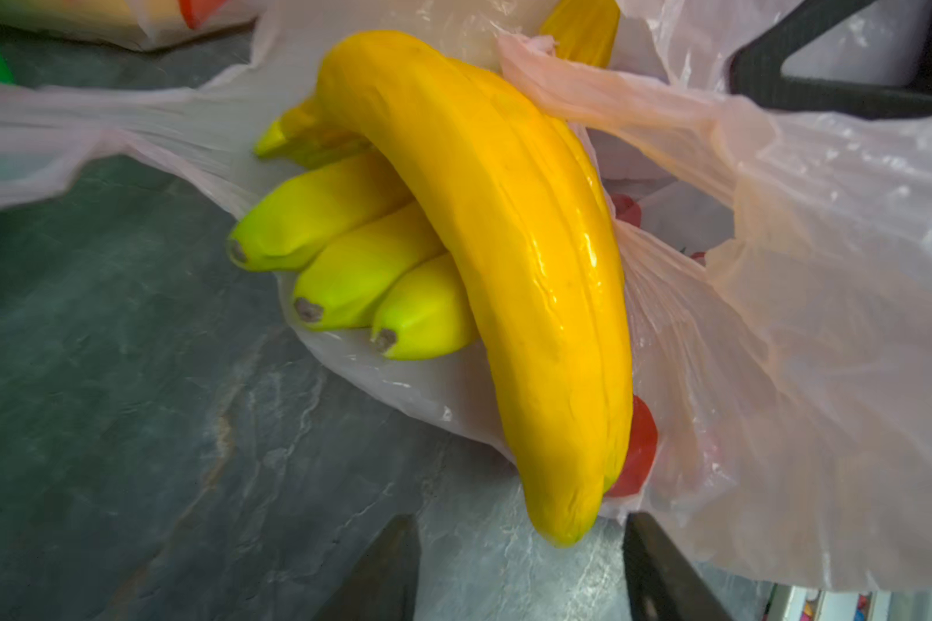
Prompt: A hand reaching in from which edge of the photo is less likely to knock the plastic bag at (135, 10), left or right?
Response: right

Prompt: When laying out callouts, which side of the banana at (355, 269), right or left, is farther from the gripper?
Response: left

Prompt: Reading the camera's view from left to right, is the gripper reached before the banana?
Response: no

